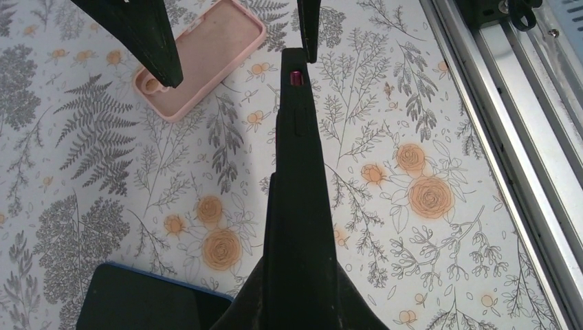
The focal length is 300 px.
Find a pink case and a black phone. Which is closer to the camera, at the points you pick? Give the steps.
Pink case: at (223, 36), depth ≈ 33.9 cm
Black phone: at (134, 300), depth ≈ 27.6 cm
Depths: 27.6 < 33.9
Answer: black phone
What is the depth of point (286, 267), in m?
0.07
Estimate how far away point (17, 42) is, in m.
0.38
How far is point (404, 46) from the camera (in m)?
0.31
